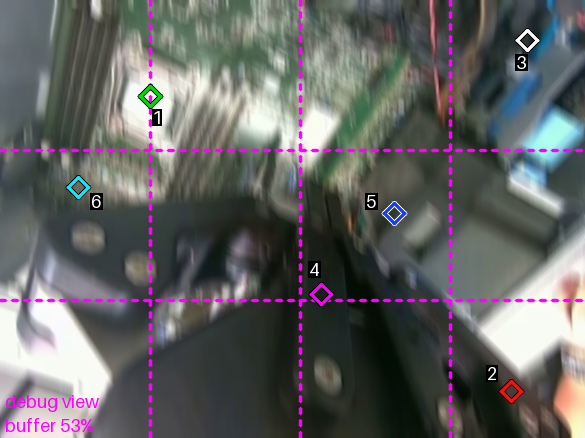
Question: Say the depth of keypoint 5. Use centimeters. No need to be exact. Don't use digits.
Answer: twenty-seven centimetres

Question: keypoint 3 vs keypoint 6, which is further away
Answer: keypoint 6

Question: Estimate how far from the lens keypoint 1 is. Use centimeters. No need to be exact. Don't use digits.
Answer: thirty-three centimetres

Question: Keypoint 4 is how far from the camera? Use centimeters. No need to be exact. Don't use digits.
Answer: eight centimetres

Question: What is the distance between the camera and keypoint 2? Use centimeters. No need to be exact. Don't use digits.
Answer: nine centimetres

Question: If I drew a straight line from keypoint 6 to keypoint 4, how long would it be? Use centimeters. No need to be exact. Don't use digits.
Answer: thirty-nine centimetres

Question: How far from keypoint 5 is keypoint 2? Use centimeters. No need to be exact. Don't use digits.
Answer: eighteen centimetres

